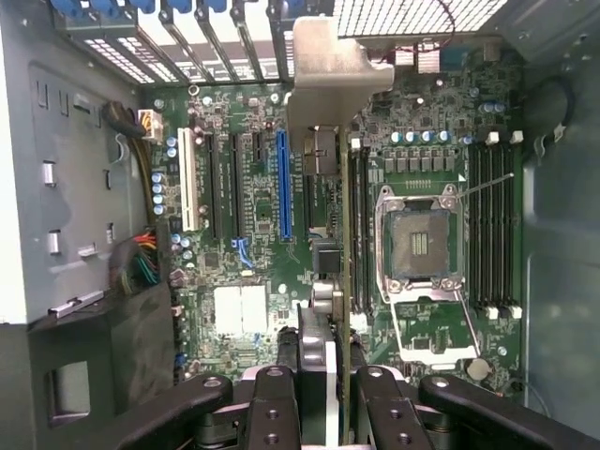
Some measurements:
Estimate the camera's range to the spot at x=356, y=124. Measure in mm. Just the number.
317
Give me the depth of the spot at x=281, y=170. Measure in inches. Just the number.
12.3
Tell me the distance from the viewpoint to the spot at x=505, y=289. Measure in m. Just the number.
0.320
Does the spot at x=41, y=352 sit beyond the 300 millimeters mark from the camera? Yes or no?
no
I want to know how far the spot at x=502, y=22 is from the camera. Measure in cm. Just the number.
25.2
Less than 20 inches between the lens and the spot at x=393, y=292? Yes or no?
yes
